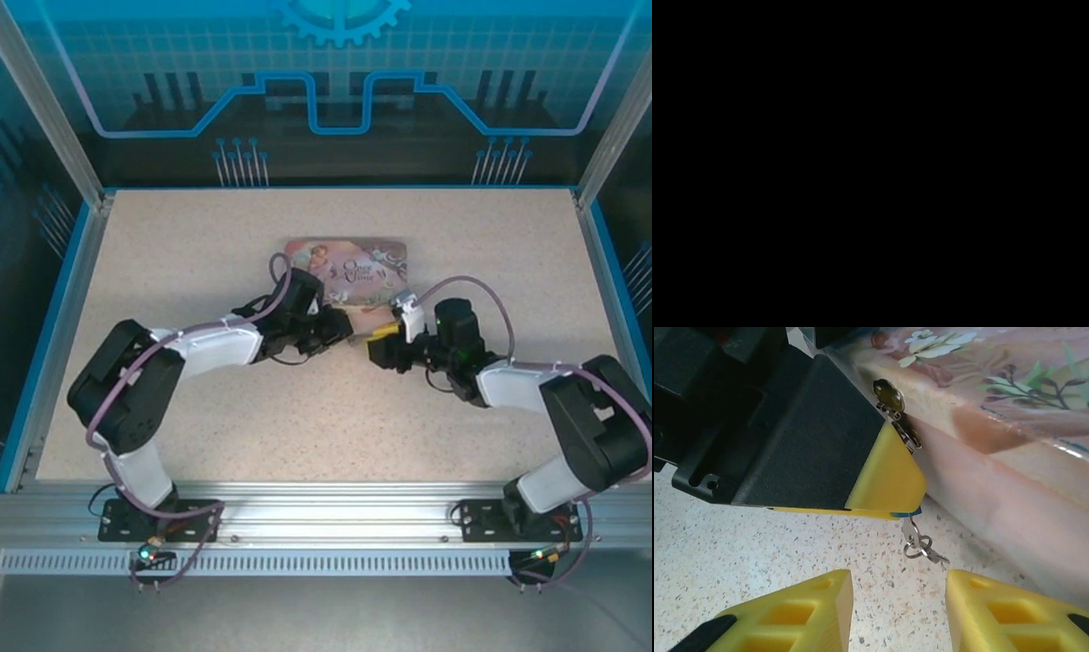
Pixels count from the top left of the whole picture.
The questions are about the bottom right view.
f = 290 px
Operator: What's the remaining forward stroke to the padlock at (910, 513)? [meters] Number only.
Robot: 0.041
